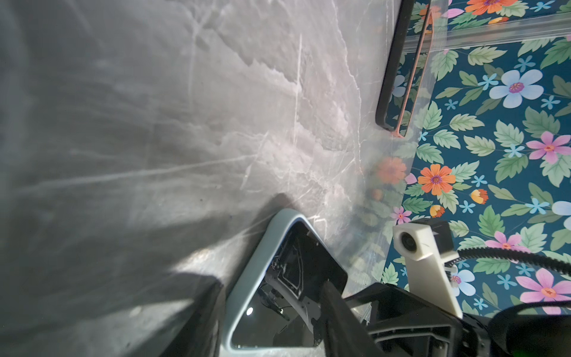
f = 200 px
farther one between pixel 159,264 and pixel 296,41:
Pixel 296,41
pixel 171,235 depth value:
0.07 m
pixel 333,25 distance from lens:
0.12 m
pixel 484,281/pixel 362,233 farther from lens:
Pixel 484,281
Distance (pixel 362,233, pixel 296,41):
0.27 m
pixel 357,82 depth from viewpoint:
0.16 m
